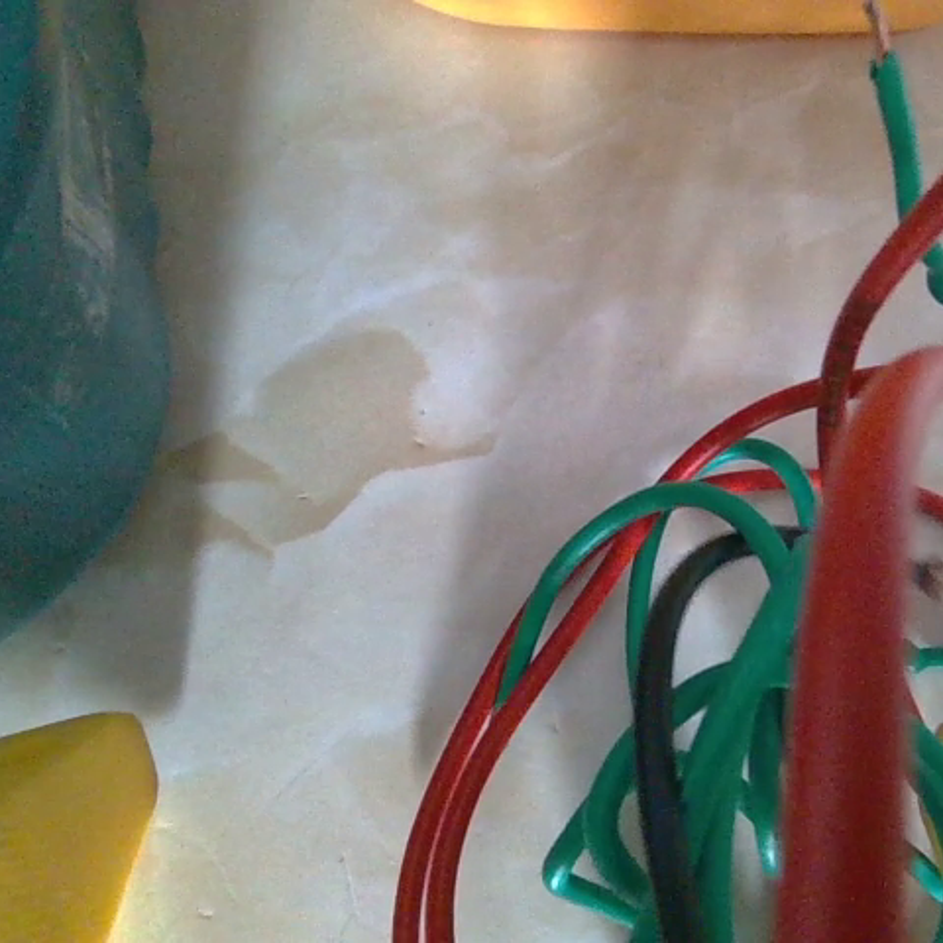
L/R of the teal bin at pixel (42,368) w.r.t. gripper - Left.
